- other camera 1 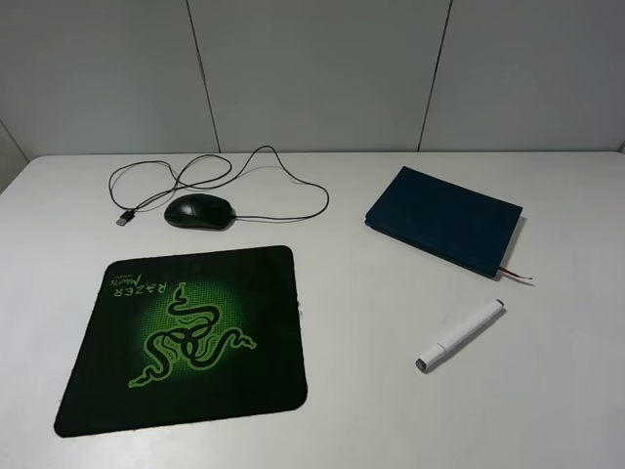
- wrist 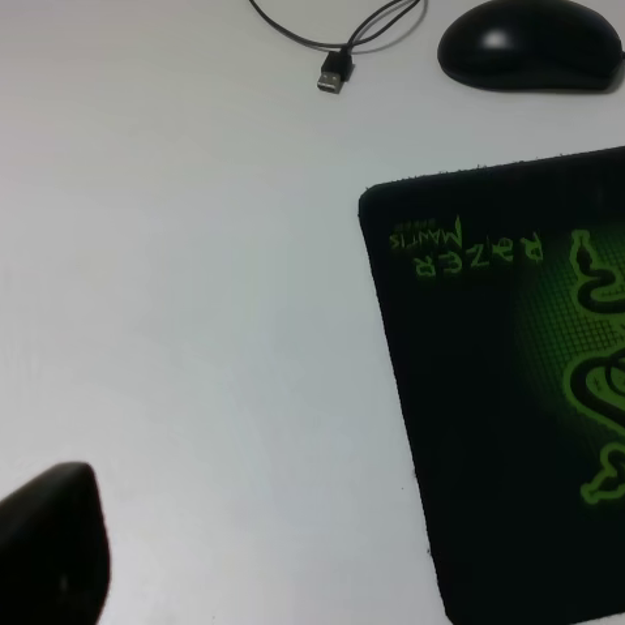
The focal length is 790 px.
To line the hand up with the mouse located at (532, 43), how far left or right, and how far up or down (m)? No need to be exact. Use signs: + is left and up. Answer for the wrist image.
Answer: (-0.08, 0.04)
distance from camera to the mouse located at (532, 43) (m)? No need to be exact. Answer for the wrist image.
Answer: 0.47
